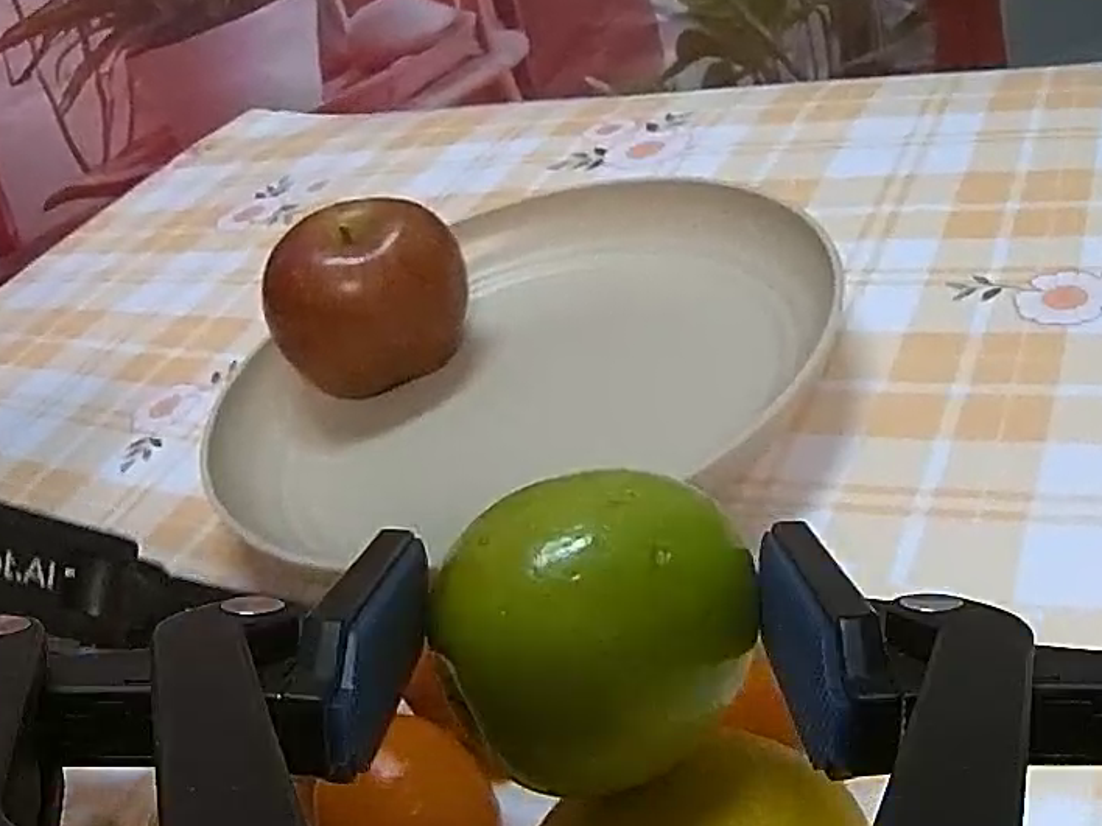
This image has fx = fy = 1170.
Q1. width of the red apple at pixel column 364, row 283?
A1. Approximately 6.6 cm.

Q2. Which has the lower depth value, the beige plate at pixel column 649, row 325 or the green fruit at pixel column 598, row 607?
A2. The green fruit.

